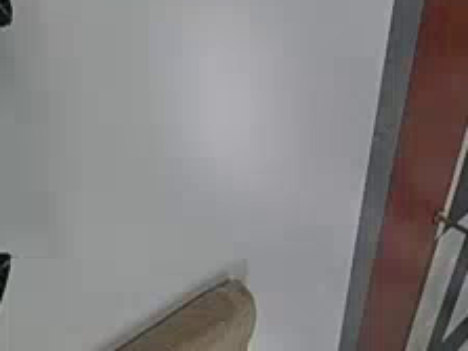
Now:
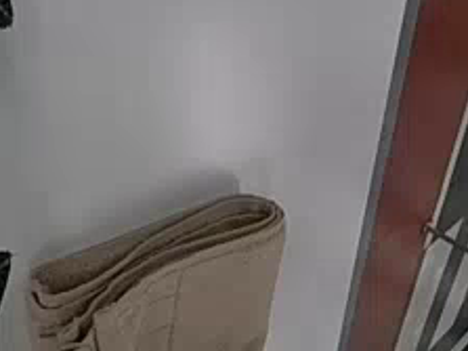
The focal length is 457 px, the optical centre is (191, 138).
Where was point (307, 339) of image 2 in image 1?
[306, 332]
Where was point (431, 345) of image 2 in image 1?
[445, 336]
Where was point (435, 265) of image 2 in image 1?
[447, 256]
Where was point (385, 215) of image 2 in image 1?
[394, 206]
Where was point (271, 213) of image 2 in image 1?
moved
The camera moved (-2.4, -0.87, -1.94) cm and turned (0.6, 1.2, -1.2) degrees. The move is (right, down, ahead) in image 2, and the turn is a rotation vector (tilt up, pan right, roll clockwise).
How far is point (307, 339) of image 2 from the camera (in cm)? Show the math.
Same point in image 1: (306, 332)
Lens distortion: small
Without the rotation = (306, 332) rotated by (-0.6, -1.2, 1.2) degrees = (292, 339)
Disparity in x = 292 − 307 = -15 px
Pixels from centre = 292 − 191 = 101 px
Depth = (focal length × move right − pixels from centre × move ahead) ÷ disparity = (457 × (-2.4) − 101 × (-1.94)) ÷ (-15) = (-1096.8 − (-195.94)) ÷ (-15) = -900.86 ÷ (-15) = 60.1 cm
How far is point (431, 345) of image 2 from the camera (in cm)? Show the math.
Same point in image 1: (445, 336)
Lens distortion: small
Without the rotation = (445, 336) rotated by (-0.6, -1.2, 1.2) degrees = (430, 345)
Disparity in x = 430 − 431 = -1 px, too small to triangulate
Depth by eye ≈ 481.7 cm
